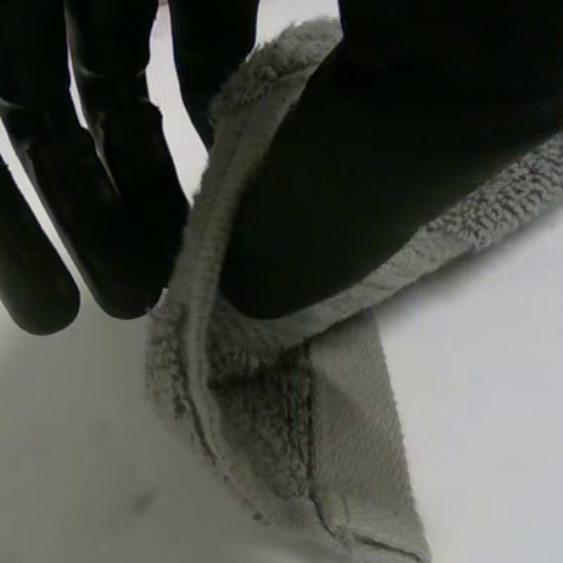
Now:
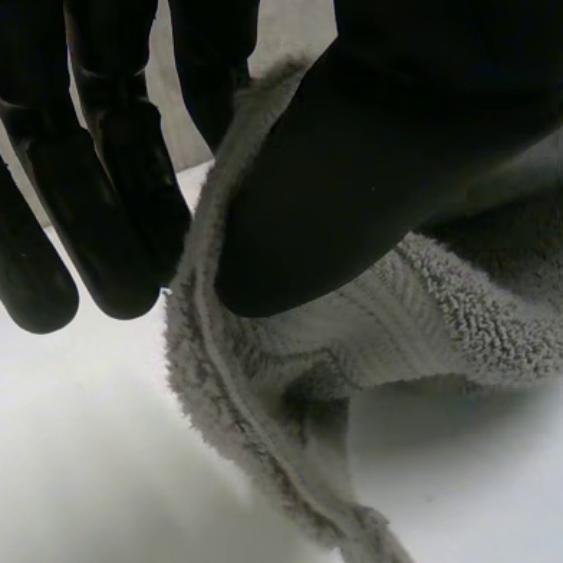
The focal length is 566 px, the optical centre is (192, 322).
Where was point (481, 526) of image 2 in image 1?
[477, 322]
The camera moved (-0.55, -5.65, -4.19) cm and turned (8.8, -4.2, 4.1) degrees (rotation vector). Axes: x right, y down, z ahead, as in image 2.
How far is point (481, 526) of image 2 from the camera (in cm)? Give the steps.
Same point in image 1: (477, 322)
Lens distortion: small
Corrected for the turn = (477, 322) rotated by (-8.8, 4.2, -4.1) degrees = (537, 388)
Shift in y = 388 − 526 = -138 px
Pixels from centre = 388 − 322 = 66 px
Depth = (focal length × move down − pixels from centre × move ahead) ÷ shift = (566 × (-5.65) − 66 × (-4.19)) ÷ (-138) = (-3197.9 − (-276.54)) ÷ (-138) = -2921.36 ÷ (-138) = 21.2 cm
